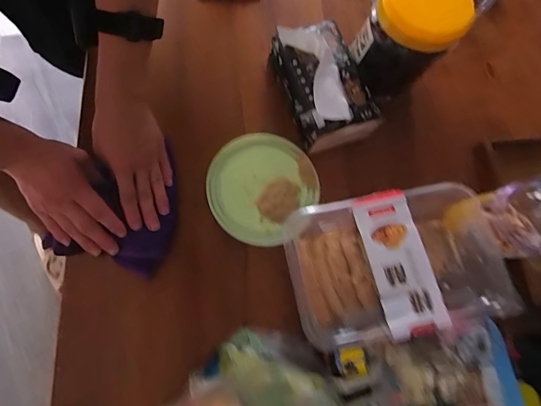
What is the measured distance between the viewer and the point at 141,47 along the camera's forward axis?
0.368 meters

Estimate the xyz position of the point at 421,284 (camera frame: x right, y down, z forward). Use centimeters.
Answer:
(14.4, 7.7, 38.5)

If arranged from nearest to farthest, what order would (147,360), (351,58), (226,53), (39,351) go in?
(147,360)
(351,58)
(226,53)
(39,351)

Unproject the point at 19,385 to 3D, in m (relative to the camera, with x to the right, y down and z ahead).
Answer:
(-0.543, 0.392, 0.789)

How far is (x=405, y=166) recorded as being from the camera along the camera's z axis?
19.78 inches

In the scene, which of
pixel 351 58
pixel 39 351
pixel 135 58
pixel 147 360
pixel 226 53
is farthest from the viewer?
pixel 39 351

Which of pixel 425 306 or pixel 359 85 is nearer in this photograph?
pixel 425 306

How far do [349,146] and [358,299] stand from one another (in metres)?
0.197

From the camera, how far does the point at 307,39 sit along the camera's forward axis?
1.463ft

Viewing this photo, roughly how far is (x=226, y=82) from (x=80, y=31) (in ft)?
0.653

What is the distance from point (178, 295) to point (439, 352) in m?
0.270

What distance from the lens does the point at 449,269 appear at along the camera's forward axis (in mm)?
391

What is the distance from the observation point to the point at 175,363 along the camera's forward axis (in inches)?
16.16

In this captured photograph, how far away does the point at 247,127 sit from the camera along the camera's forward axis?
1.592 ft

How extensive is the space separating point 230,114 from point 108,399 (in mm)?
360

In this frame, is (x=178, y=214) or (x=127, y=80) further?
(x=178, y=214)

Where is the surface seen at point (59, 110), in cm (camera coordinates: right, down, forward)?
(-59.2, -25.9, 96.0)

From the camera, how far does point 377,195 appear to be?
40.6 cm

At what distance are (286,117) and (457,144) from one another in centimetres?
22.6

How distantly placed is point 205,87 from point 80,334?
341mm

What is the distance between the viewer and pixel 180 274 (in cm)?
43.2

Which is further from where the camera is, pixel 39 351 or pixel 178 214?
pixel 39 351

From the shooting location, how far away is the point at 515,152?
491 millimetres
